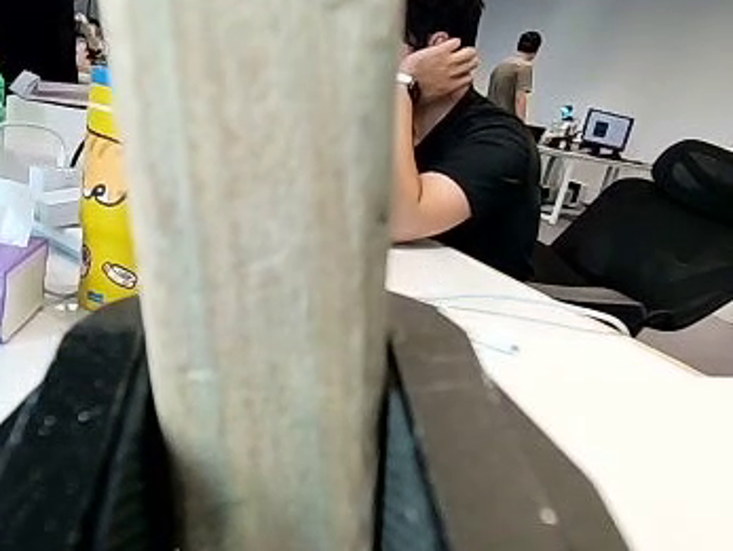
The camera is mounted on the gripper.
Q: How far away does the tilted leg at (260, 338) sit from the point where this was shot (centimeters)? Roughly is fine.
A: ~6 cm
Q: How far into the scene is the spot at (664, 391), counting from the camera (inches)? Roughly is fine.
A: ~25 in
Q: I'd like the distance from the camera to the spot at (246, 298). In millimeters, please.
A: ~61 mm
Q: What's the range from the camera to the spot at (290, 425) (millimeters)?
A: ~64 mm
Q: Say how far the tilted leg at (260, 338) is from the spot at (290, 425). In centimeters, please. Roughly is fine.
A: ~1 cm
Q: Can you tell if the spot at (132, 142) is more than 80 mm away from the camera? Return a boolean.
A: false
